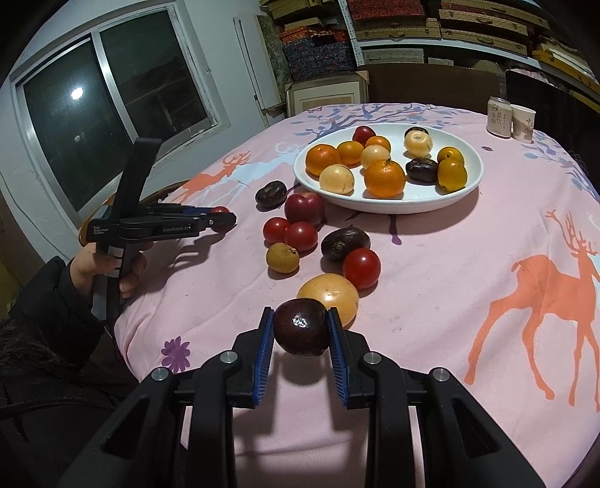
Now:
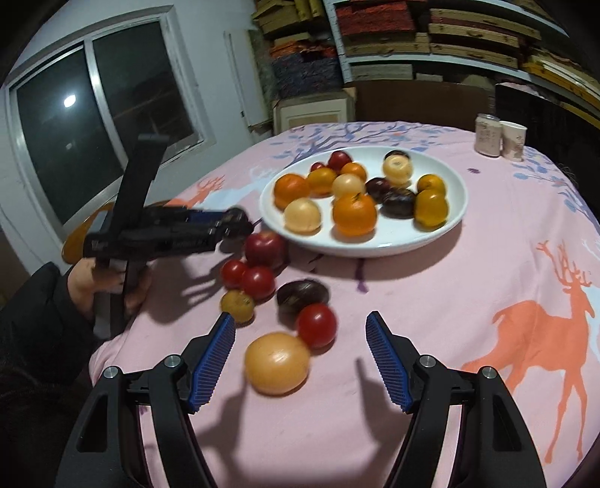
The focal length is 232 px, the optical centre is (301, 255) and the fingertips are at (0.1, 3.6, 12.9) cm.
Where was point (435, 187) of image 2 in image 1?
[455, 157]
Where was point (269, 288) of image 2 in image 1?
[312, 240]
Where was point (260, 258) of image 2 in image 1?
[300, 216]
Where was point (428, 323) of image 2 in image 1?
[459, 269]
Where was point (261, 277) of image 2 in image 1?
[304, 231]
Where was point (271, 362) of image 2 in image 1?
[327, 297]
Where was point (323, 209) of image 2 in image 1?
[354, 176]
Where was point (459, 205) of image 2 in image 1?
[476, 174]
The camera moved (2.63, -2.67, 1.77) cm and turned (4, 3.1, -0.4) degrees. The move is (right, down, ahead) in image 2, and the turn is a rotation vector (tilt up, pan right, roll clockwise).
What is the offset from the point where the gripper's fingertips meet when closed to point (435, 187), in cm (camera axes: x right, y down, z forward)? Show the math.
In image 1: (455, 157)
Lens distortion: too large to triangulate
Depth ≈ 21.2 cm
Right of the camera ≈ 14.5 cm
Down from the camera ≈ -7.3 cm
From the fingertips = (right, down, depth) − fingertips = (14.5, -7.3, 21.2) − (0.1, 3.6, 12.9) = (14.4, -10.9, 8.3) cm
Between the fingers? no
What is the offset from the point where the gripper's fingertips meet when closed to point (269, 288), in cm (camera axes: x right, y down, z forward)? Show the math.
In image 1: (312, 240)
Lens distortion: small
With the camera's turn undone = (312, 240) rotated by (-4, -3.1, 0.4) degrees = (299, 256)
Parallax in y = 256 − 288 = -32 px
Pixels from centre = 256 − 255 = 1 px
Depth = (focal length × move down − pixels from centre × move ahead) ÷ parallax = (232 × (-2.67) − 1 × 1.77) ÷ (-32) = (-619.44 − 1.77) ÷ (-32) = -621.21 ÷ (-32) = 19.4 cm
Right of the camera = (x − centre x) × depth ÷ focal length = (269 − 301) × 19.4 ÷ 232 = -2.7 cm
Down from the camera = (y − centre y) × depth ÷ focal length = (288 − 255) × 19.4 ÷ 232 = 2.8 cm
From the fingertips = (right, down, depth) − fingertips = (-2.7, 2.8, 19.4) − (0.1, 3.6, 12.9) = (-2.8, -0.8, 6.5) cm
Between the fingers? no
